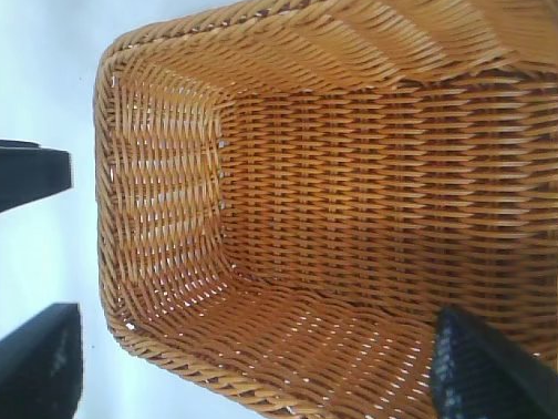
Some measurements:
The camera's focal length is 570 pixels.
- depth of the spot at (267, 328) (m): 0.31
- camera range to the spot at (229, 336) (m): 0.31
- proximity winner the spot at (82, 278) vs the spot at (148, 278): spot at (148, 278)
- distance between the spot at (314, 20) and the spot at (27, 39) (m): 0.44
- closest between the spot at (27, 39) and the spot at (314, 20): spot at (314, 20)
